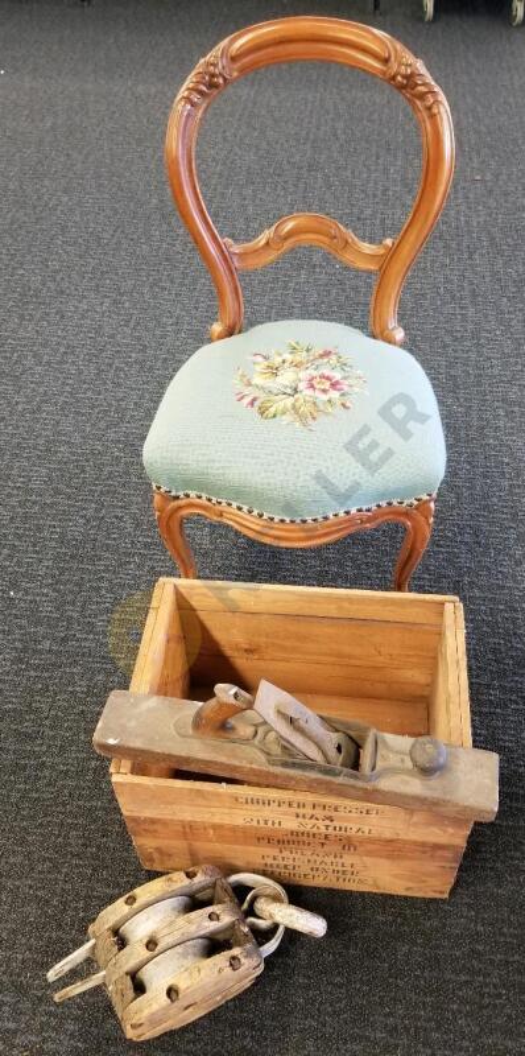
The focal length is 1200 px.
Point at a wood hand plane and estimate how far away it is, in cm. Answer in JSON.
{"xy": [296, 751], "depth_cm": 155.1}
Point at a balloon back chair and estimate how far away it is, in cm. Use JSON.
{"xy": [302, 378], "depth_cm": 188.2}
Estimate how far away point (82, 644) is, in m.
2.149
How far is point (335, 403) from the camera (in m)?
1.842
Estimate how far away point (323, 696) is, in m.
1.967
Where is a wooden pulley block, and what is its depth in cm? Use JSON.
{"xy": [182, 945], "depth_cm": 160.6}
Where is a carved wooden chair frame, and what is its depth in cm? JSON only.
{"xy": [309, 231], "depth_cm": 194.5}
